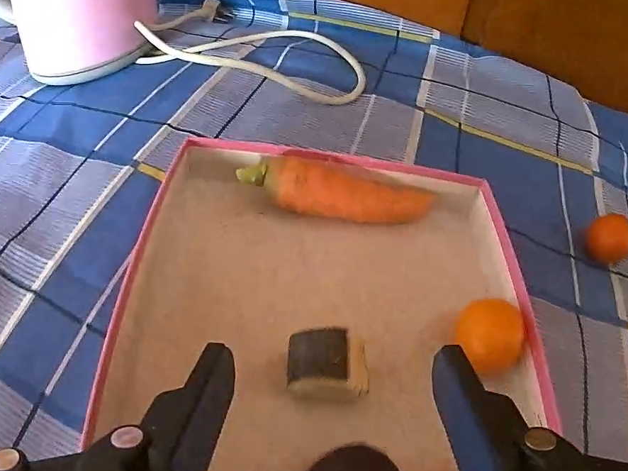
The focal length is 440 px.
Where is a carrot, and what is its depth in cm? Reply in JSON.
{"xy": [305, 186], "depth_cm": 23.4}
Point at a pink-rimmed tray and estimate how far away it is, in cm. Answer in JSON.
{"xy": [222, 267], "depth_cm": 22.1}
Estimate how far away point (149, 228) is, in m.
0.199
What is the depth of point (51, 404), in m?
0.162
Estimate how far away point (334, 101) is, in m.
0.339
